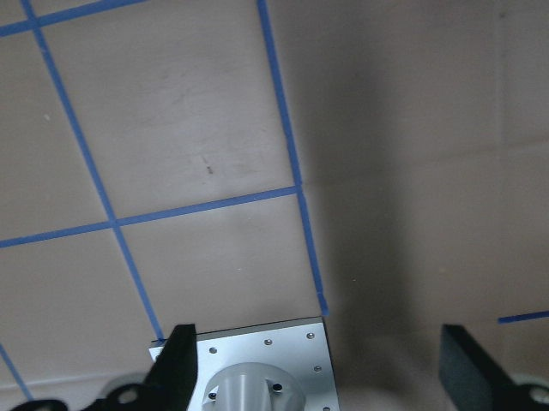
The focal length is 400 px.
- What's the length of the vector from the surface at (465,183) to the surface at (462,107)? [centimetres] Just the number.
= 9.3
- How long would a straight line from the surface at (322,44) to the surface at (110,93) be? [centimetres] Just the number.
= 24.3
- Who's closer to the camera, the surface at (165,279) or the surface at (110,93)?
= surface at (110,93)
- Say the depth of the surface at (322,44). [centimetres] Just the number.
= 43.1
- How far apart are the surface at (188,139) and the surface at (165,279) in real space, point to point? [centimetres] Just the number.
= 19.9
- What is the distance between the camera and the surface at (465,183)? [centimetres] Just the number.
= 48.9
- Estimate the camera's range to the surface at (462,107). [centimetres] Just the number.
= 45.5
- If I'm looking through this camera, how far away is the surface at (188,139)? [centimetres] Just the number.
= 47.0
